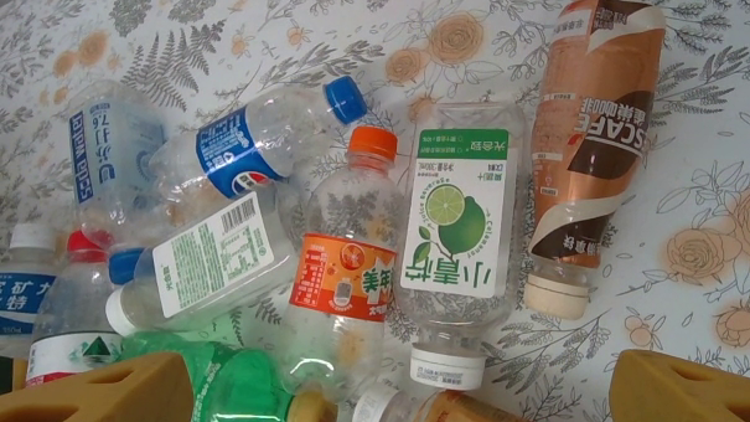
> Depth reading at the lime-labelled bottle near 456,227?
Around 10.5 inches.
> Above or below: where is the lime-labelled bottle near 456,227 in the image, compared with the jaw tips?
In the image, the lime-labelled bottle near 456,227 is above the jaw tips.
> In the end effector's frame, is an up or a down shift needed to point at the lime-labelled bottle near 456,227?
Move the gripper down.
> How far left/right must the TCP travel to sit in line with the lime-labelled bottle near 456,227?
For the lime-labelled bottle near 456,227: 1.2 inches right.
